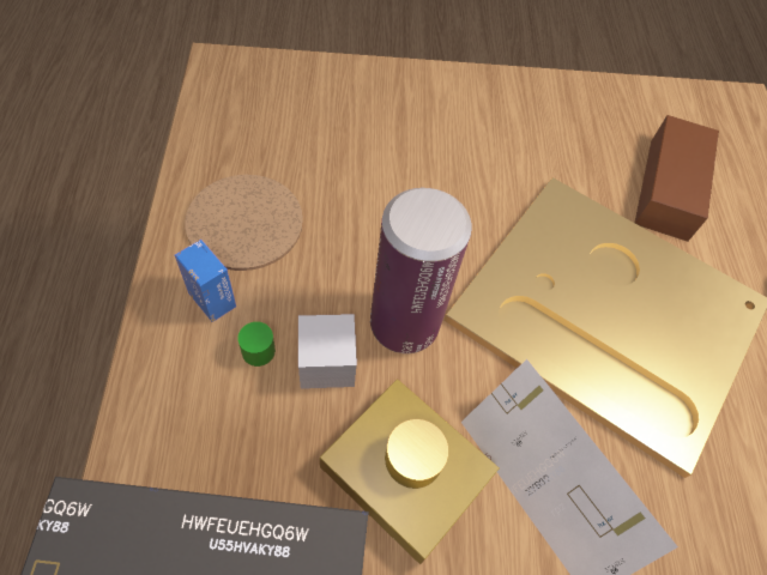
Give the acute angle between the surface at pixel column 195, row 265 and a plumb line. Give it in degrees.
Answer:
90
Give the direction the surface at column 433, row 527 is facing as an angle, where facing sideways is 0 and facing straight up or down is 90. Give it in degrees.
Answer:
90
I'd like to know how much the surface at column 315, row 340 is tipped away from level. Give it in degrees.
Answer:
0
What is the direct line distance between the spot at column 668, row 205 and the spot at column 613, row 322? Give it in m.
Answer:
0.11
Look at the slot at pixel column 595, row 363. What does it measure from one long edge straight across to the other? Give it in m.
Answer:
0.04
